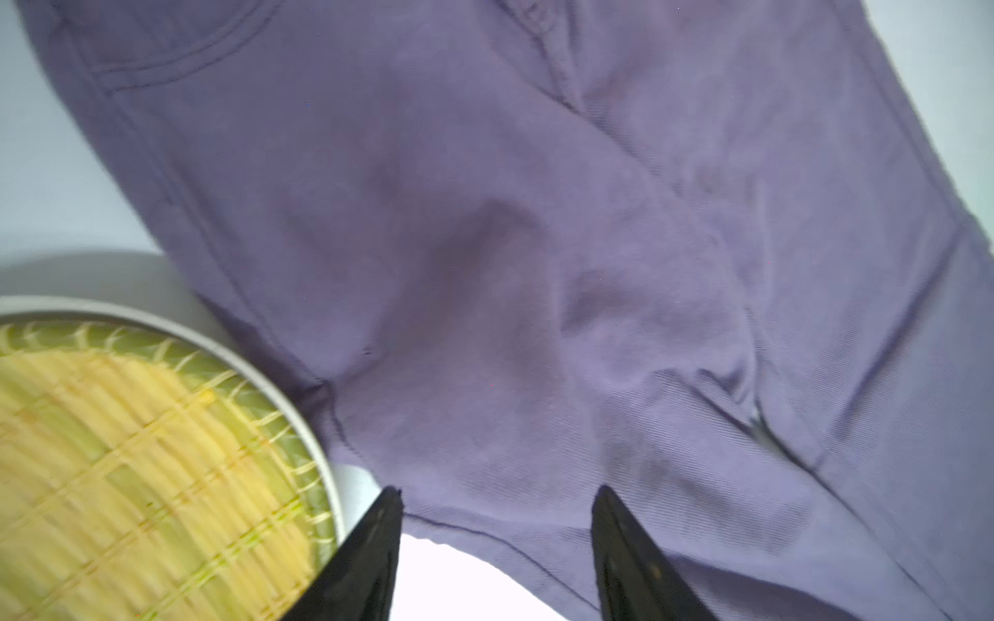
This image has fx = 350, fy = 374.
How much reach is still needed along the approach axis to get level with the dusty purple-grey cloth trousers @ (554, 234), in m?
0.120 metres
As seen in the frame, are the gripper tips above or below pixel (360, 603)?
above
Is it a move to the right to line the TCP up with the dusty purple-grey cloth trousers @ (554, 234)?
yes
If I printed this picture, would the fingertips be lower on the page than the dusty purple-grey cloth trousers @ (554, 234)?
yes
